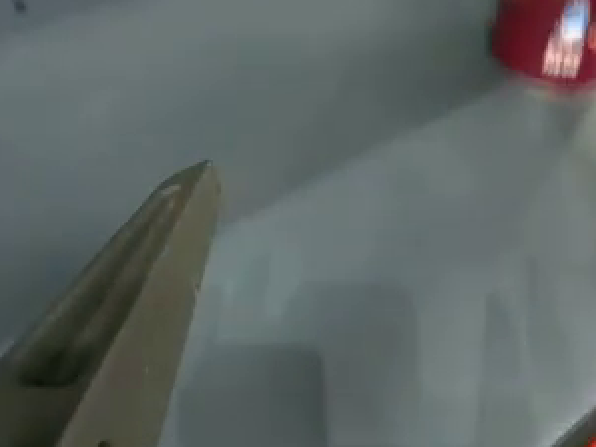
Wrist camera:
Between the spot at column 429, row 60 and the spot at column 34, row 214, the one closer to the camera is the spot at column 34, row 214.
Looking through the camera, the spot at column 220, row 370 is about 21.5 centimetres away.
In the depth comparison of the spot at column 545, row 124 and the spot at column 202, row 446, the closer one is the spot at column 202, row 446.
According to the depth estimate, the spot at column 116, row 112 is 28.6 centimetres from the camera.
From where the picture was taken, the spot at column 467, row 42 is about 30.3 centimetres away.
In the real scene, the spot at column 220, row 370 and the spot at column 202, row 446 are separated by 2.3 centimetres, point to point.
